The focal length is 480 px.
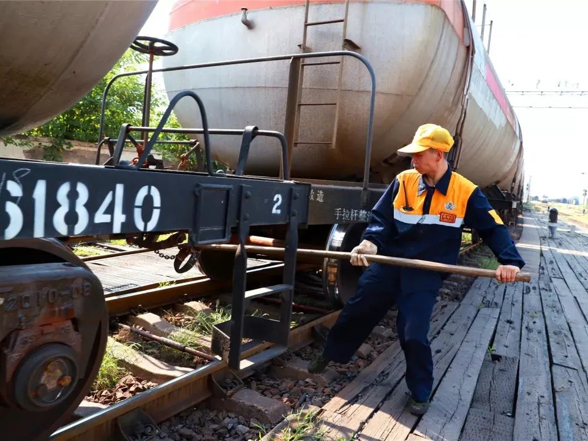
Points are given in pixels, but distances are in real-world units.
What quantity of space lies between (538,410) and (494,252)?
1.09m

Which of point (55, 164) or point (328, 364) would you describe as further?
point (328, 364)

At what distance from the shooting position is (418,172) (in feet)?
10.4

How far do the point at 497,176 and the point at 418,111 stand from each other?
25.6 ft

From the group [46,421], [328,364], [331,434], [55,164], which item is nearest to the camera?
[55,164]

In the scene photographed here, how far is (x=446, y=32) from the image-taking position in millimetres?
4398

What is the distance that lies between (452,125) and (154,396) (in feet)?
13.2

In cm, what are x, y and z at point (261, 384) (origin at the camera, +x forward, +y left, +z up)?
(337, 23, -114)

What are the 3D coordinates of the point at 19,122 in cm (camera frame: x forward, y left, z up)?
(197, 110, 40)

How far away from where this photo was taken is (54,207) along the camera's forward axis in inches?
61.2

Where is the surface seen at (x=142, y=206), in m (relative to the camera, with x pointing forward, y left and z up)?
(1.89, 0.59, 0.05)

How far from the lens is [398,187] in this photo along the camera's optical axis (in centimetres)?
328

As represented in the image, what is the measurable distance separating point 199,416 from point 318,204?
1530 millimetres

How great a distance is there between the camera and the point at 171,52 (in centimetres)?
414

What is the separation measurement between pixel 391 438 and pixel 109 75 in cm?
1460

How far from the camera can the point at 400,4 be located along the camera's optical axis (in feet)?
13.2

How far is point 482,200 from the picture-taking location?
3.07m

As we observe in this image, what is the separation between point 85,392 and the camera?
2167 millimetres

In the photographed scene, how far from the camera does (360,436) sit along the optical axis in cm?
267

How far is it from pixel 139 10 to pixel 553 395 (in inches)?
138

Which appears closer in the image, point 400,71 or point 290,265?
point 290,265

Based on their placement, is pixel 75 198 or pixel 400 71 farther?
pixel 400 71

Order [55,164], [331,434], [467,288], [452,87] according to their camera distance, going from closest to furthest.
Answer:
[55,164]
[331,434]
[452,87]
[467,288]
